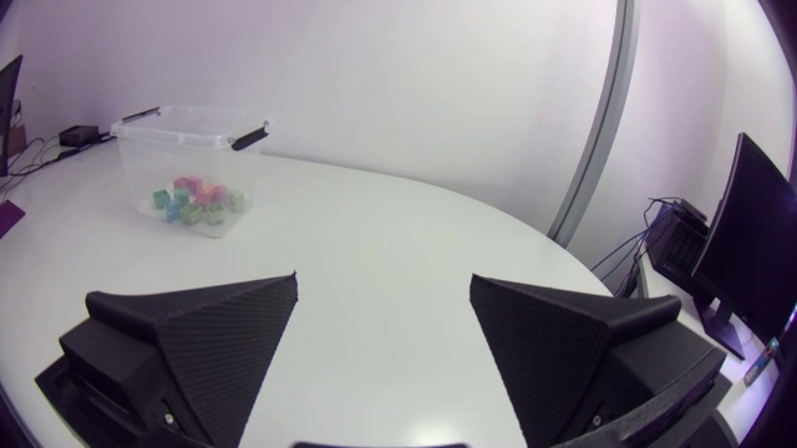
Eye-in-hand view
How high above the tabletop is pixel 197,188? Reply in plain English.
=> It's 9 centimeters up.
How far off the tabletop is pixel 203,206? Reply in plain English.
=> Its height is 6 centimeters.
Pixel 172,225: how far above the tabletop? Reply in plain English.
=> It's 0 centimeters up.
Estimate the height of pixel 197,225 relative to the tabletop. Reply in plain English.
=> Its height is 2 centimeters.
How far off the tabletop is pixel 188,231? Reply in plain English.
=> Its height is 0 centimeters.
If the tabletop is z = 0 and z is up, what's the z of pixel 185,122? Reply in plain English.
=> Its height is 14 centimeters.
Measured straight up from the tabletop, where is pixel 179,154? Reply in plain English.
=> It's 15 centimeters up.
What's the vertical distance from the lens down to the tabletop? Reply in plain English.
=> It's 28 centimeters up.
